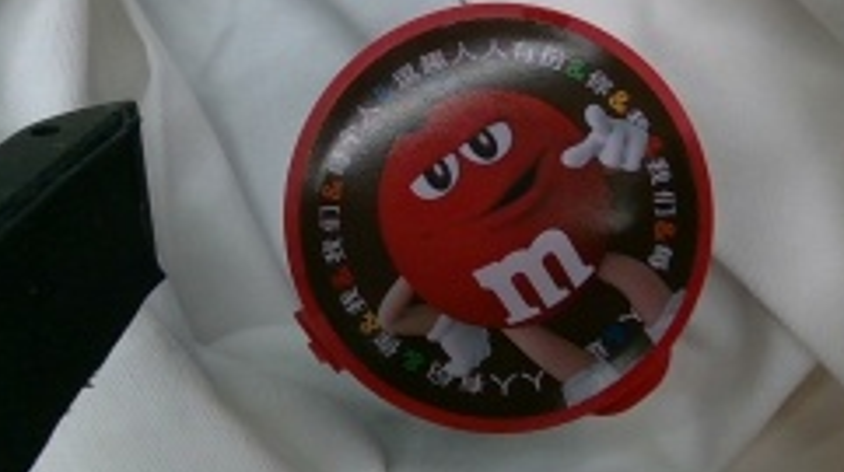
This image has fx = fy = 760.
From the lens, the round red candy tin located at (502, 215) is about 0.111 m away.
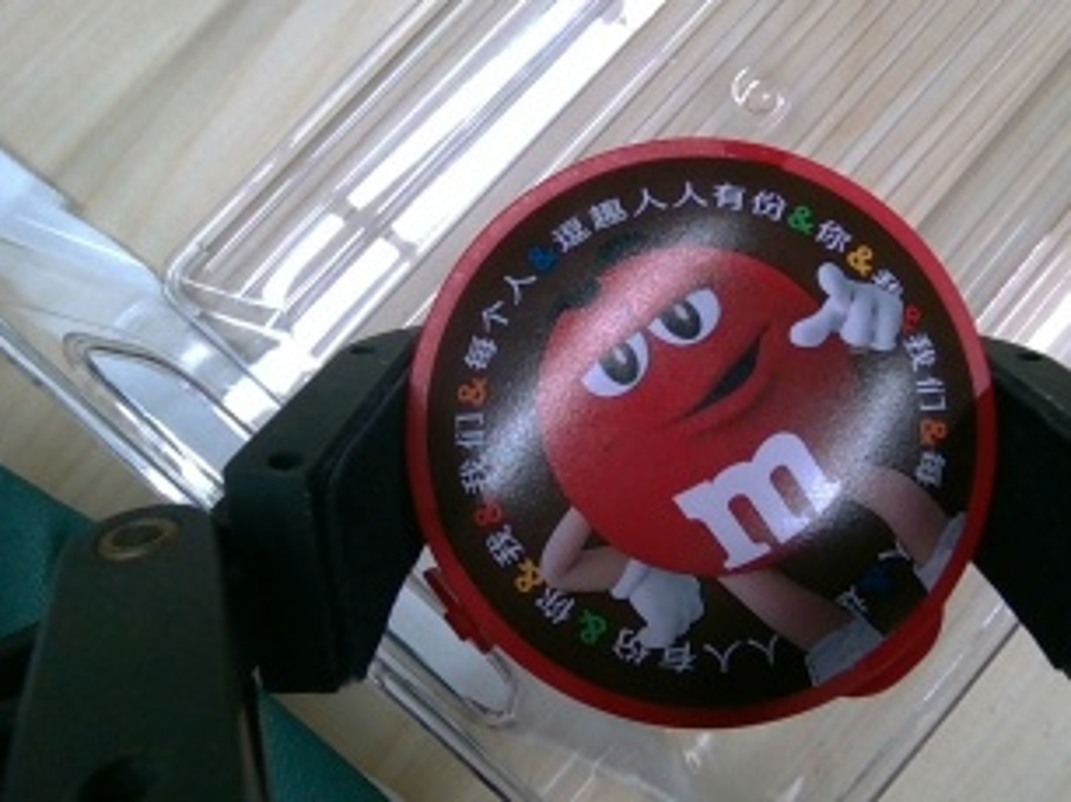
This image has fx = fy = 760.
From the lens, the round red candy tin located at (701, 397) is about 0.082 m away.
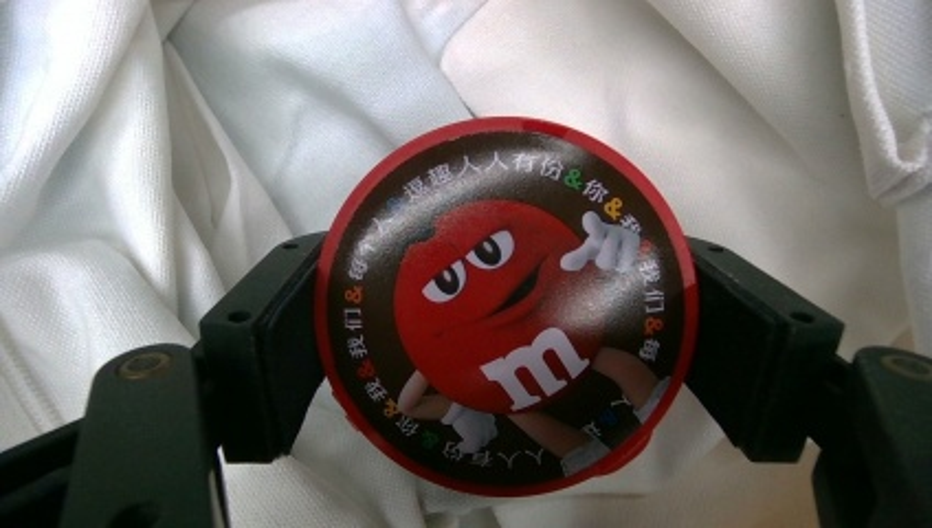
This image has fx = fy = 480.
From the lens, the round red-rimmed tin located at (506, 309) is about 0.067 m away.
